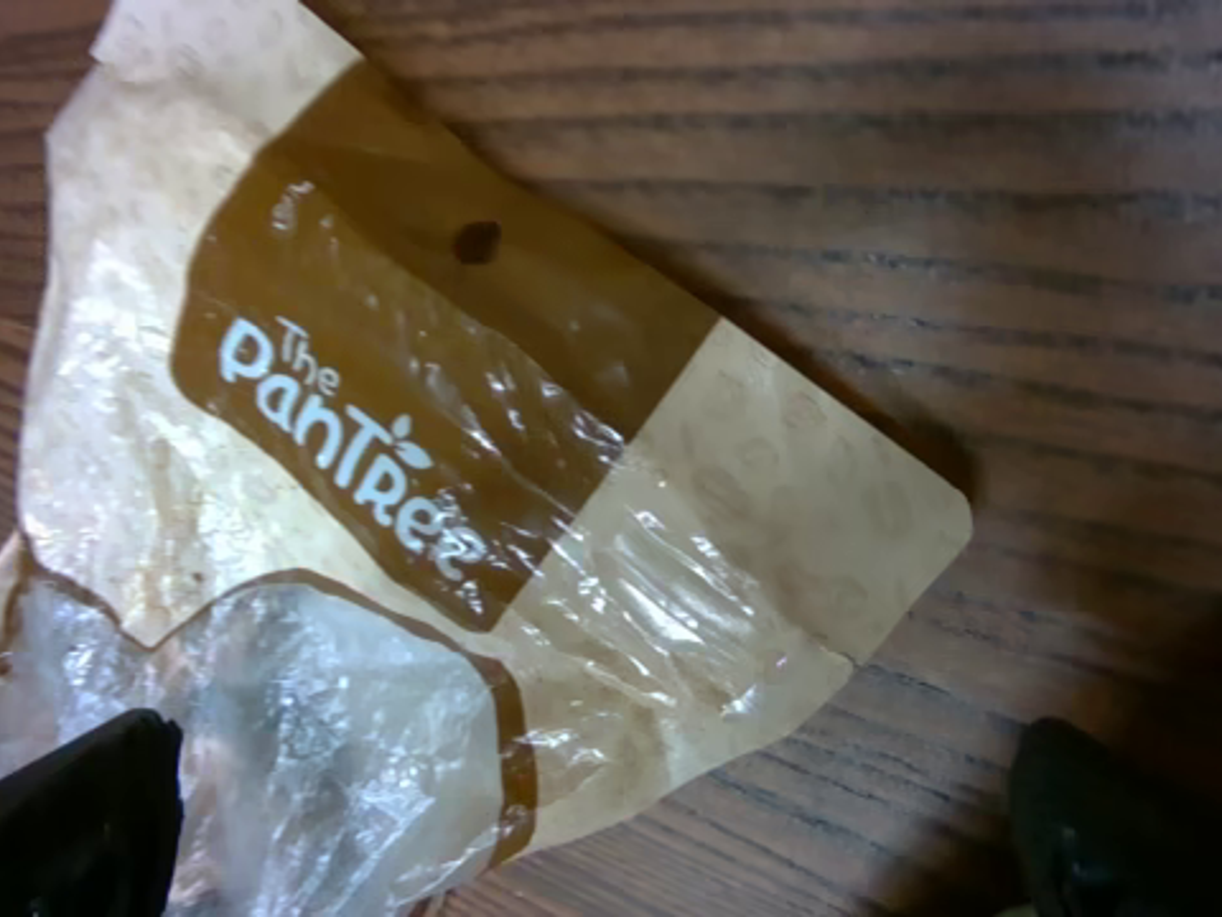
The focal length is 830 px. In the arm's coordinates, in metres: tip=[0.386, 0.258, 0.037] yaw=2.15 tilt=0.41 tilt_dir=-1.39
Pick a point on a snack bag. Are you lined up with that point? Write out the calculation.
Snack bag: pixel (462, 531)
Where the gripper would land: (681, 659)
Gap right in the picture ≈ -0.033 m
Gap up in the picture ≈ 0.016 m
Picture right, in the arm's axes = (cos(yaw), sin(yaw)) = (cos(2.15), sin(2.15)) = (-0.547, 0.837)
Picture up, in the arm's axes = (-sin(yaw), cos(yaw)) = (-0.837, -0.547)
Move = gap right × picture right + gap up × picture up = -0.033 × (-0.547, 0.837) + 0.016 × (-0.837, -0.547) = (0.005, -0.036) m
Target = tip + move = (0.386, 0.258) + (0.005, -0.036) = (0.391, 0.222) m
Distance to move = √(0.005² + (-0.036)²) = 0.036 m
Lined up (within 0.02 m)? 0.036 ≥ 0.02, so no
